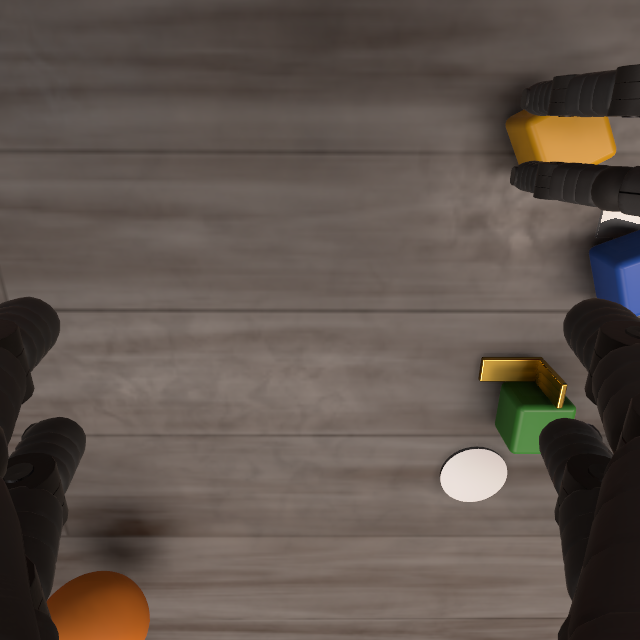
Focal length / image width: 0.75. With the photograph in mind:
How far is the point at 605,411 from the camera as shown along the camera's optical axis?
0.089 metres

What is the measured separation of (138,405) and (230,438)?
3.90 inches

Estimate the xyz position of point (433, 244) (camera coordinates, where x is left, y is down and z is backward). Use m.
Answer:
(-0.101, -0.067, -0.428)

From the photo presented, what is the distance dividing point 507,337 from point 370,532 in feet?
0.905

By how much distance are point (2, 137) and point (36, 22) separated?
9.2 cm

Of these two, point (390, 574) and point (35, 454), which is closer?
point (35, 454)

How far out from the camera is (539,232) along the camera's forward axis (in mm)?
425

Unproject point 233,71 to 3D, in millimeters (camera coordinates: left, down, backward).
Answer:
(67, -193, -375)

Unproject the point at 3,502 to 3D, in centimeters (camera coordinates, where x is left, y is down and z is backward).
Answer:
(4.1, 2.3, -6.2)

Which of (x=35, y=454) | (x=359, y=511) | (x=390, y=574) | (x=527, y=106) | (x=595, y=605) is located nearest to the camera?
(x=595, y=605)

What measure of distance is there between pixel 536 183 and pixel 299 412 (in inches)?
13.07

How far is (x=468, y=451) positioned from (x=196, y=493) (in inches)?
11.78

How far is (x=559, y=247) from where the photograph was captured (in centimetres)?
43.0

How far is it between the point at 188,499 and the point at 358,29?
0.486 m

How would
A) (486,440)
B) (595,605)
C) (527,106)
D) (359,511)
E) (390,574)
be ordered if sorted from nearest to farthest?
(595,605) → (527,106) → (486,440) → (359,511) → (390,574)

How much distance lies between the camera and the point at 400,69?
375mm

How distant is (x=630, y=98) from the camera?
184mm

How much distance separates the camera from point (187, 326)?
1.501ft

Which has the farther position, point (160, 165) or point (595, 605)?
point (160, 165)

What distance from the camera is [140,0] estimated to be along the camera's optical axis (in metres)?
0.356

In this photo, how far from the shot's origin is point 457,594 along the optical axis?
599 mm

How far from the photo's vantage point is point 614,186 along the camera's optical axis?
195 mm

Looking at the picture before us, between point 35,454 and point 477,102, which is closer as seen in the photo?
point 35,454
